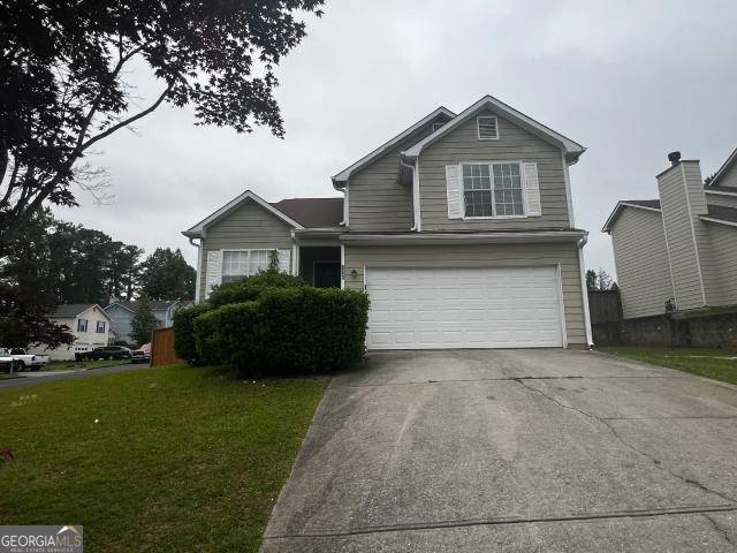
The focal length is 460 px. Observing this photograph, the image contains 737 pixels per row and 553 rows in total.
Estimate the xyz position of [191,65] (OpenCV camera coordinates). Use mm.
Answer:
(-1918, -2293, 4949)

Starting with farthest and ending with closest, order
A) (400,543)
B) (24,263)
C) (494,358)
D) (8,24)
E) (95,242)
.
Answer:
1. (95,242)
2. (494,358)
3. (24,263)
4. (8,24)
5. (400,543)

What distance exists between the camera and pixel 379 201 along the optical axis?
14.3 metres

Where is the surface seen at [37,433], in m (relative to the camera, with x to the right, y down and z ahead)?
(-4.28, 2.03, 5.90)

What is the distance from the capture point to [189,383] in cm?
893

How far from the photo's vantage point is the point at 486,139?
1289 cm

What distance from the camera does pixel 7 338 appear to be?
3971 mm

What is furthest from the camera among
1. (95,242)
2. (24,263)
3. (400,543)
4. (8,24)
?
(95,242)

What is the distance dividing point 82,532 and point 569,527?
3.51 metres

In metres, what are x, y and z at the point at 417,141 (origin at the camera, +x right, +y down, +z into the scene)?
(1.62, -4.47, 15.07)

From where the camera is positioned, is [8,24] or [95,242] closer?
[8,24]

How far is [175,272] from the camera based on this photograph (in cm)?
7950

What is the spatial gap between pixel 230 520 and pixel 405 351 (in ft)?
26.0

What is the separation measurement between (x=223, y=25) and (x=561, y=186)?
10.4m

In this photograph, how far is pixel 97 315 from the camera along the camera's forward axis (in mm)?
47375

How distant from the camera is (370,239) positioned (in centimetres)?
1180

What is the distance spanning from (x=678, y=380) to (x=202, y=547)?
25.1ft

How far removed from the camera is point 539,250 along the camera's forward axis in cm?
1193

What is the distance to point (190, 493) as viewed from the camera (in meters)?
3.91

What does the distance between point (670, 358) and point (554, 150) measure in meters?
6.18

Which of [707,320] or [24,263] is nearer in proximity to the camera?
[24,263]

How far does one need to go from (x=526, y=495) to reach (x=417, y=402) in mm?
2719

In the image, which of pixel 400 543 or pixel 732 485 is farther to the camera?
pixel 732 485
